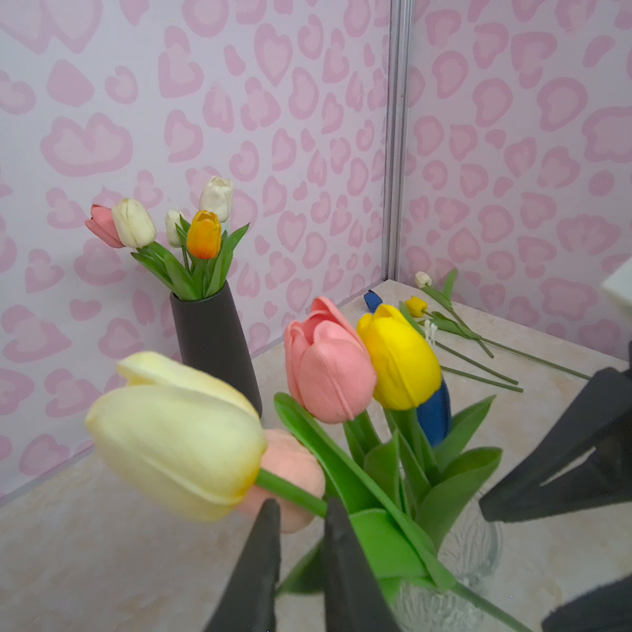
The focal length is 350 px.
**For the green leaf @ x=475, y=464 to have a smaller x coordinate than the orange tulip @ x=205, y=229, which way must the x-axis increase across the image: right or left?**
left

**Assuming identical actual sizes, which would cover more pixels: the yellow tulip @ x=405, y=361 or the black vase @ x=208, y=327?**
the yellow tulip

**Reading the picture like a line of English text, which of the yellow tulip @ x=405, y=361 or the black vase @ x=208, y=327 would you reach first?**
the black vase

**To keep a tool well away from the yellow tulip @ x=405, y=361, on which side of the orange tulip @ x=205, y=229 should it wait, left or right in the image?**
left

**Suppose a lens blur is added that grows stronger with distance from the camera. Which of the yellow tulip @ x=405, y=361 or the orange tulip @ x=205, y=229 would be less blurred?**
the yellow tulip

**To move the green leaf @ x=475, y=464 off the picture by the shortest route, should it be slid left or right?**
right

